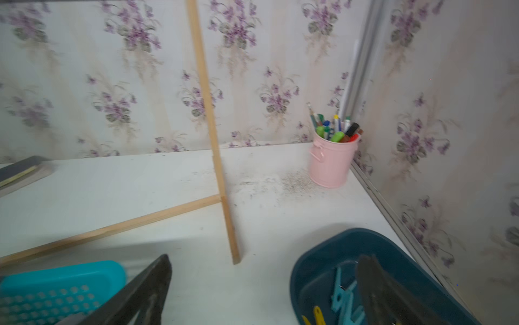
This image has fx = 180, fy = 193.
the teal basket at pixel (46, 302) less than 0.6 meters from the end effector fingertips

yes

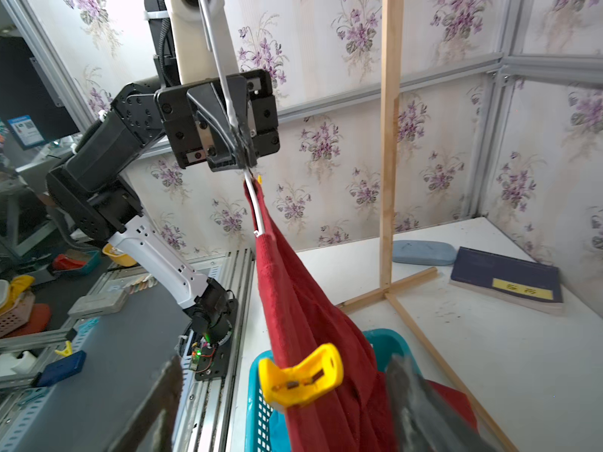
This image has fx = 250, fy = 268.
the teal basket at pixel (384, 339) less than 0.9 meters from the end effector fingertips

yes

